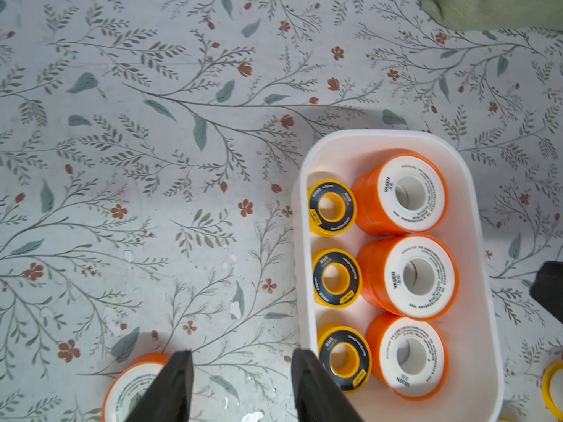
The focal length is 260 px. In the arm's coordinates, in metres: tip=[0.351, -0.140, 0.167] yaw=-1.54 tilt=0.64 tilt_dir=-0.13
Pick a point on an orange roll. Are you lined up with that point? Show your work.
Orange roll: at (400, 193)
Going straight down, the gripper lands at: (230, 300)
Error right in the image: about 0.164 m
Error up in the image: about 0.097 m
Image right, in the arm's axes = (cos(yaw), sin(yaw)) = (cos(-1.54), sin(-1.54)) = (0.031, -1.000)
Image up, in the arm's axes = (-sin(yaw), cos(yaw)) = (1.000, 0.031)
Move = error right * image right + error up * image up = 0.164 * (0.031, -1.000) + 0.097 * (1.000, 0.031) = (0.102, -0.161) m
Target = tip + move = (0.351, -0.140) + (0.102, -0.161) = (0.453, -0.301) m
Distance to move = sqrt(0.102^2 + (-0.161)^2) = 0.191 m
Lined up (within 0.02 m)? 0.191 >= 0.02, so no
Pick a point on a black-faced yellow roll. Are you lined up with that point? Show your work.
Black-faced yellow roll: at (344, 353)
Going straight down, the gripper lands at: (230, 300)
Error right in the image: about 0.111 m
Error up in the image: about -0.048 m
Image right, in the arm's axes = (cos(yaw), sin(yaw)) = (cos(-1.54), sin(-1.54)) = (0.031, -1.000)
Image up, in the arm's axes = (-sin(yaw), cos(yaw)) = (1.000, 0.031)
Move = error right * image right + error up * image up = 0.111 * (0.031, -1.000) + (-0.048) * (1.000, 0.031) = (-0.045, -0.112) m
Target = tip + move = (0.351, -0.140) + (-0.045, -0.112) = (0.306, -0.252) m
Distance to move = sqrt((-0.045)^2 + (-0.112)^2) = 0.121 m
Lined up (within 0.02 m)? 0.121 >= 0.02, so no
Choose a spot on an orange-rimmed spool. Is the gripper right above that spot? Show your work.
Orange-rimmed spool: at (135, 379)
Going straight down, the gripper lands at: (230, 300)
Error right in the image: about -0.080 m
Error up in the image: about -0.056 m
Image right, in the arm's axes = (cos(yaw), sin(yaw)) = (cos(-1.54), sin(-1.54)) = (0.031, -1.000)
Image up, in the arm's axes = (-sin(yaw), cos(yaw)) = (1.000, 0.031)
Move = error right * image right + error up * image up = -0.080 * (0.031, -1.000) + (-0.056) * (1.000, 0.031) = (-0.058, 0.078) m
Target = tip + move = (0.351, -0.140) + (-0.058, 0.078) = (0.293, -0.062) m
Distance to move = sqrt((-0.058)^2 + 0.078^2) = 0.097 m
Lined up (within 0.02 m)? 0.097 >= 0.02, so no
